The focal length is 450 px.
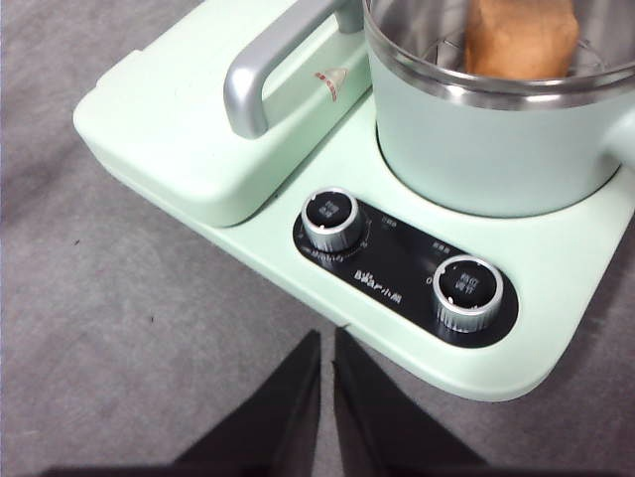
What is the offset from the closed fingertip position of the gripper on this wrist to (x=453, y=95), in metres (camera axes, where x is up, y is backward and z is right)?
(0.092, -0.075, 0.056)

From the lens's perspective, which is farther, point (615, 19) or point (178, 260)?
point (178, 260)

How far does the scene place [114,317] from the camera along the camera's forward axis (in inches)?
12.89

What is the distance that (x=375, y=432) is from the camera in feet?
0.24

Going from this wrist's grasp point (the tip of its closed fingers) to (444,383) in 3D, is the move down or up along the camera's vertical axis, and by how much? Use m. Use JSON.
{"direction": "down", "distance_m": 0.041}

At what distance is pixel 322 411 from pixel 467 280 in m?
0.12

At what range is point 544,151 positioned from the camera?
0.683ft

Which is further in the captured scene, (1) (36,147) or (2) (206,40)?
(1) (36,147)

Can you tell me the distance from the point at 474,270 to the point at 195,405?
189mm

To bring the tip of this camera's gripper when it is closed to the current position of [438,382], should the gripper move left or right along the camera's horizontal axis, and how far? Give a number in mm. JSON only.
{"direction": "right", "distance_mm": 54}

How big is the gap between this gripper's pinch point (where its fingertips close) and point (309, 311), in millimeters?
183

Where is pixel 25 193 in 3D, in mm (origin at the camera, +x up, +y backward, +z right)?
(40, -415, -277)

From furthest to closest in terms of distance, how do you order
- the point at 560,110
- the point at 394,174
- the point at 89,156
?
the point at 89,156, the point at 394,174, the point at 560,110

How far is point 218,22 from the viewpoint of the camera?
0.35 m

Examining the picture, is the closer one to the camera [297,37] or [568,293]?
[568,293]

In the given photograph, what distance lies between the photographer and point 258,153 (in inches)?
10.61

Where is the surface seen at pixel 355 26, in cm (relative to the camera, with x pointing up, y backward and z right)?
(14.3, -30.6, 2.1)

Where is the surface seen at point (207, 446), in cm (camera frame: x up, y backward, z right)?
(-3.3, -7.1, -1.9)

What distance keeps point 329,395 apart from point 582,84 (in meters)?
0.21

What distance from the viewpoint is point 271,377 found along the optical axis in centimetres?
9.4

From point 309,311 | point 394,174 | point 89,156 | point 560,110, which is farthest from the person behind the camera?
point 89,156

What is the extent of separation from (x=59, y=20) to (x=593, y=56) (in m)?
0.62

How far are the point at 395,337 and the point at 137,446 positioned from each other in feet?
0.58

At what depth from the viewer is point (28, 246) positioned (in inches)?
14.92

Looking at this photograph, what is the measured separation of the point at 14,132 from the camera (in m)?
0.47

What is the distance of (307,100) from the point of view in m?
0.29

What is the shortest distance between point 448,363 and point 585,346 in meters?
0.10
